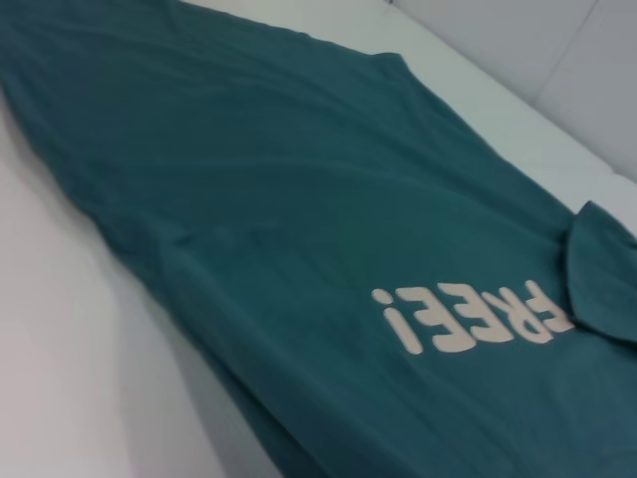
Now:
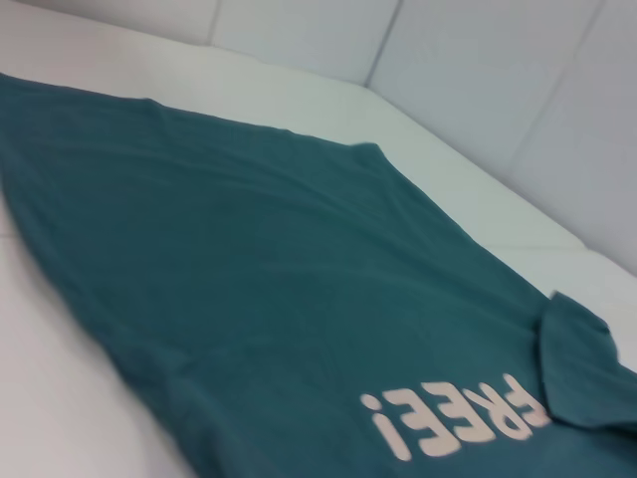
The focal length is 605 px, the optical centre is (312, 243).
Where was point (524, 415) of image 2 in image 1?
[544, 321]
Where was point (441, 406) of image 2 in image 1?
[457, 306]
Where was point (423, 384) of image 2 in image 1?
[439, 284]
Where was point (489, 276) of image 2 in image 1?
[513, 189]
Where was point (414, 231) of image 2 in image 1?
[436, 141]
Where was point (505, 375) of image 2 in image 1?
[527, 282]
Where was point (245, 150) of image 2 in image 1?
[257, 49]
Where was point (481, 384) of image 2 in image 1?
[502, 288]
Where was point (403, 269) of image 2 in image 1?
[422, 175]
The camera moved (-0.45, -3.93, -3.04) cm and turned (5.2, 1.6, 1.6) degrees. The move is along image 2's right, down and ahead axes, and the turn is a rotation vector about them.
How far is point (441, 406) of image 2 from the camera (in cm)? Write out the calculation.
In image 1: (457, 306)
Lens distortion: small
Corrected for the turn = (457, 306) rotated by (-5.2, -1.6, -1.6) degrees = (444, 358)
Disparity in y = 358 - 406 = -48 px
Pixels from centre = 358 - 243 = 115 px
Depth = (focal length · move down - pixels from centre · move ahead) / disparity = (605 · (-3.93) - 115 · (-3.04)) / (-48) = (-2377.65 - (-349.6)) / (-48) = -2028.05 / (-48) = 42.3 cm
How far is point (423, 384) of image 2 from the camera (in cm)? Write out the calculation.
In image 1: (439, 284)
Lens distortion: small
Corrected for the turn = (439, 284) rotated by (-5.2, -1.6, -1.6) degrees = (425, 336)
Disparity in y = 336 - 384 = -48 px
Pixels from centre = 336 - 243 = 93 px
Depth = (focal length · move down - pixels from centre · move ahead) / disparity = (605 · (-3.93) - 93 · (-3.04)) / (-48) = (-2377.65 - (-282.72)) / (-48) = -2094.93 / (-48) = 43.6 cm
